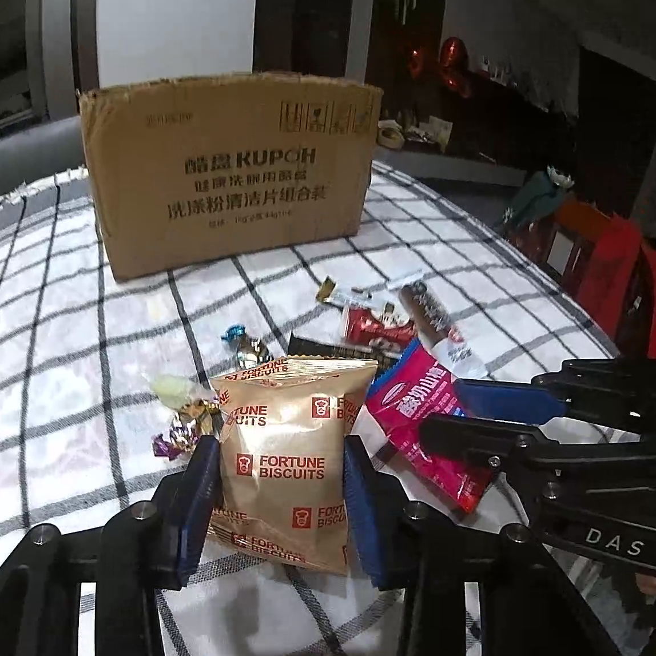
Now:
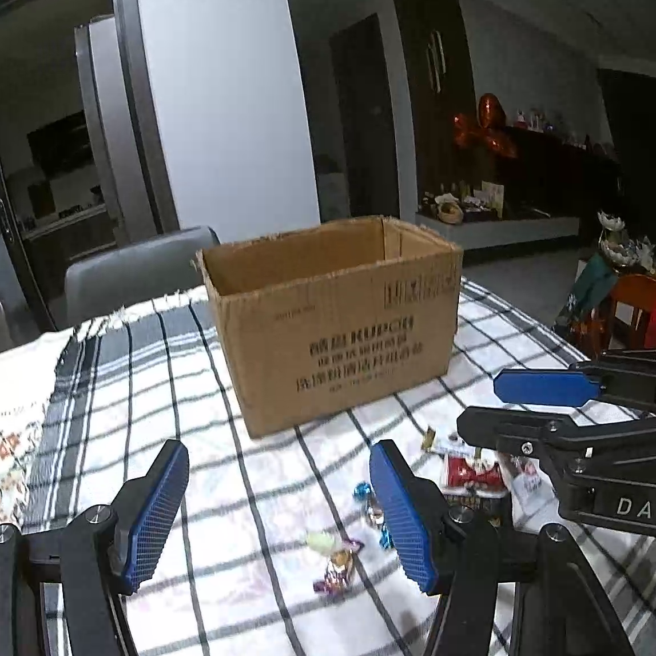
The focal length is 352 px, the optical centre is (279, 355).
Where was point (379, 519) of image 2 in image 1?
[252, 367]
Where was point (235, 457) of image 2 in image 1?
[95, 303]
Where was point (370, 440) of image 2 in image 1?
[254, 286]
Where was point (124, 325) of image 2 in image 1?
[22, 199]
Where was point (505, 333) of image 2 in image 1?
[430, 215]
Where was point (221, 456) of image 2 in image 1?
[80, 302]
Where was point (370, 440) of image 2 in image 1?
[255, 286]
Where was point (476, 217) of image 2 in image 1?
[417, 147]
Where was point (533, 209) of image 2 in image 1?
[479, 152]
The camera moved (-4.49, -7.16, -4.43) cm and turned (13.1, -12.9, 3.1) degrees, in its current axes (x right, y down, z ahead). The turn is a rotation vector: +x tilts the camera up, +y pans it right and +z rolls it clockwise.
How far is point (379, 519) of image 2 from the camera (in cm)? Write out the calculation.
Match in image 1: (252, 367)
Lens distortion: too large to triangulate
Depth ≈ 24.3 cm
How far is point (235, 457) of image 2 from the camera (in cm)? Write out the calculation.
Match in image 1: (95, 303)
Lens distortion: too large to triangulate
Depth ≈ 32.3 cm
